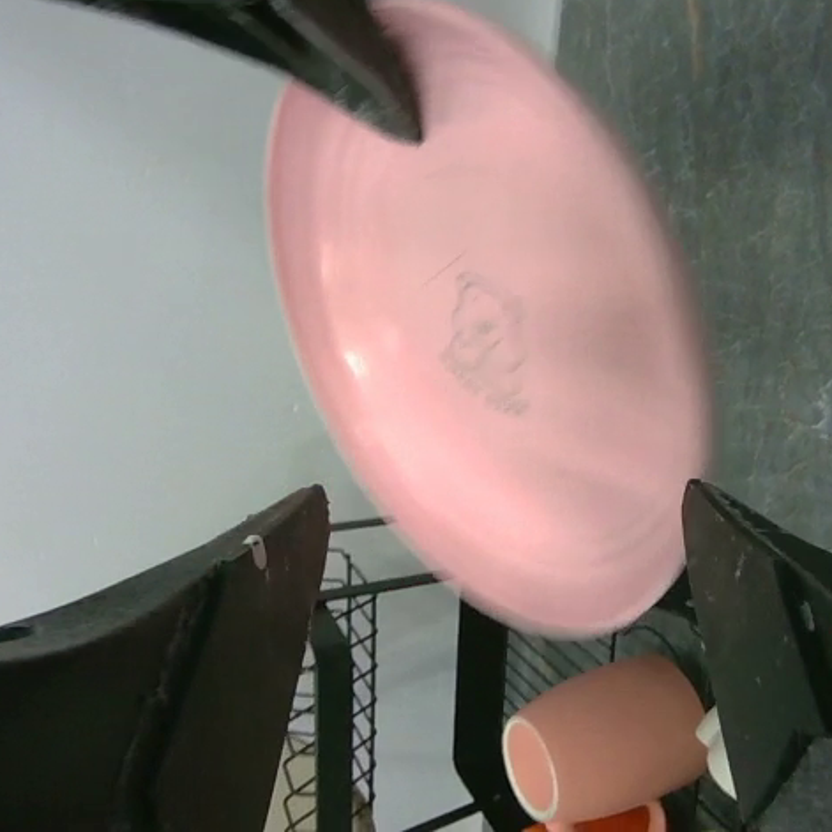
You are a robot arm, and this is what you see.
Question: Swinging the camera to the right, is the pink mug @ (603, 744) lost from view later or earlier than the middle of the current shot?
Answer: later

Question: Between saying the pink mug is on the photo's right and saying it is on the photo's left, which is the mistake, the first or the second?
Answer: the second

